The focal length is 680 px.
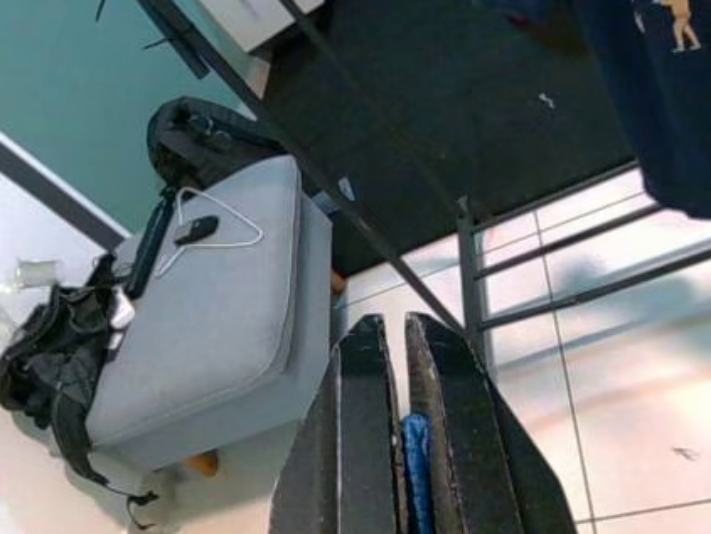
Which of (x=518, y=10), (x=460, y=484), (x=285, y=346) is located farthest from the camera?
(x=285, y=346)

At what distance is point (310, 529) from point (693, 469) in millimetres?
948

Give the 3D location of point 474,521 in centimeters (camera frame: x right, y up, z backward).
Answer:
(1.2, -2.5, -6.9)

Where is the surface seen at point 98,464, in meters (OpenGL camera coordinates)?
(-0.444, -0.339, -1.171)

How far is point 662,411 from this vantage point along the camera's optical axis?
94.0 cm

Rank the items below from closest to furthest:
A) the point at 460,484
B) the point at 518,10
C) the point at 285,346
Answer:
the point at 460,484 < the point at 518,10 < the point at 285,346

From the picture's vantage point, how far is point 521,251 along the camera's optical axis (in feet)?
4.025

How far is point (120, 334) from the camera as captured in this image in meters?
1.217

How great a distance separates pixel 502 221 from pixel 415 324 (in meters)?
1.198

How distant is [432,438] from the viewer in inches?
3.20

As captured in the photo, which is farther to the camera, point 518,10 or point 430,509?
point 518,10

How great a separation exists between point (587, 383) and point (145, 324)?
732 mm

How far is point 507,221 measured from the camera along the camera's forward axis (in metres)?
1.281

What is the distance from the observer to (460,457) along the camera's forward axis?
7.6 cm

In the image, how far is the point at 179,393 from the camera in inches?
41.40

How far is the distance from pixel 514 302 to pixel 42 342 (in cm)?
82.0

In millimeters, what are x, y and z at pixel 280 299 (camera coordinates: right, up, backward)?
(-117, -48, -1056)

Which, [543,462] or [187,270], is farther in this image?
[187,270]

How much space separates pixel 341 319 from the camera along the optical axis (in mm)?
1418

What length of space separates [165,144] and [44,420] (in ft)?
2.336

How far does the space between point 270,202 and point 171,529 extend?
0.697m

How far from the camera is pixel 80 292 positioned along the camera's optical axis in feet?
4.034

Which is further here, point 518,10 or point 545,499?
point 518,10
